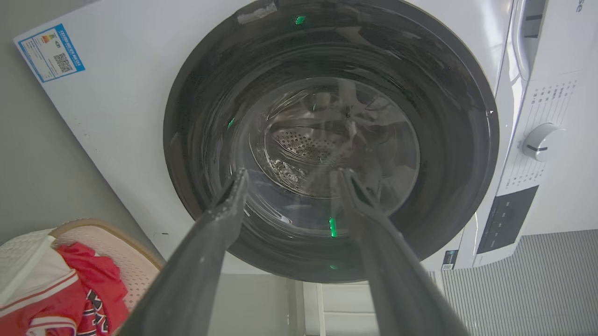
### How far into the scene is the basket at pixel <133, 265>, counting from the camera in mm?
Roughly 442 millimeters.

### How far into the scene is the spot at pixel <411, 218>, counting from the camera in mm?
Roughly 385 millimeters.

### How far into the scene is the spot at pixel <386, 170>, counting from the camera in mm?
Roughly 402 millimeters.

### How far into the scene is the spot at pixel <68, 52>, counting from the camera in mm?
Roughly 354 millimeters.

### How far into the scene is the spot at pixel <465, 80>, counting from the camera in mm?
Roughly 263 millimeters.

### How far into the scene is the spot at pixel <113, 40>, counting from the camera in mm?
Roughly 334 millimeters.

